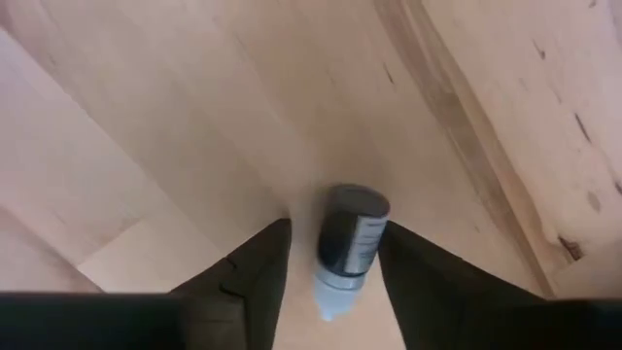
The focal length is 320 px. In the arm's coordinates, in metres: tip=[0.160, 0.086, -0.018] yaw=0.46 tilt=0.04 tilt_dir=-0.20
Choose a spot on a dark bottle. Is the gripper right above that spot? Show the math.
Dark bottle: pixel (347, 246)
Spot straight below the gripper: (338, 230)
Offset right in the image ~ 0.000 m
Offset up in the image ~ 0.003 m
Image right, in the arm's axes = (cos(yaw), sin(yaw)) = (cos(0.46), sin(0.46)) = (0.896, 0.444)
Image up, in the arm's axes = (-sin(yaw), cos(yaw)) = (-0.444, 0.896)
Move = offset right * image right + offset up * image up = 0.000 * (0.896, 0.444) + 0.003 * (-0.444, 0.896) = (-0.001, 0.003) m
Target = tip + move = (0.160, 0.086) + (-0.001, 0.003) = (0.159, 0.089) m
Length of the move = sqrt((-0.001)**2 + 0.003**2) = 0.003 m
Lined up (within 0.02 m)? 0.003 < 0.02, so yes
